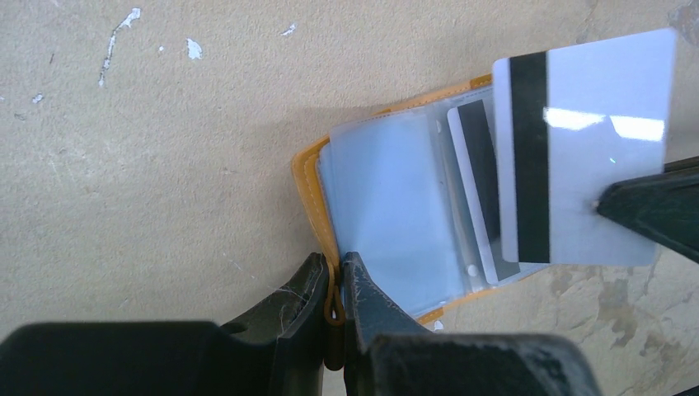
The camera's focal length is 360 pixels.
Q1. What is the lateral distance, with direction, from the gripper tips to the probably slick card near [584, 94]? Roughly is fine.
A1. Right 3 inches.

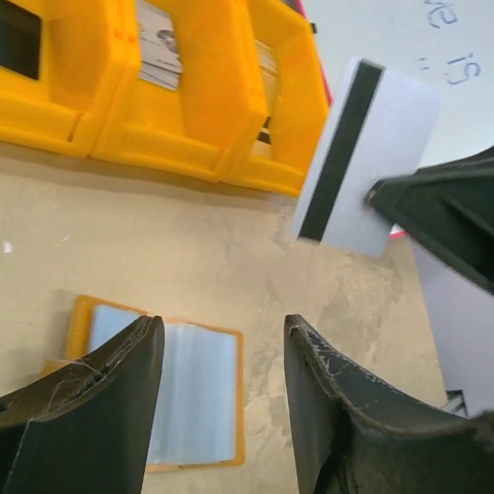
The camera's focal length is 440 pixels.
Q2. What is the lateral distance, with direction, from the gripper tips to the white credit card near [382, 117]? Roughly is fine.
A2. Right 3 inches.

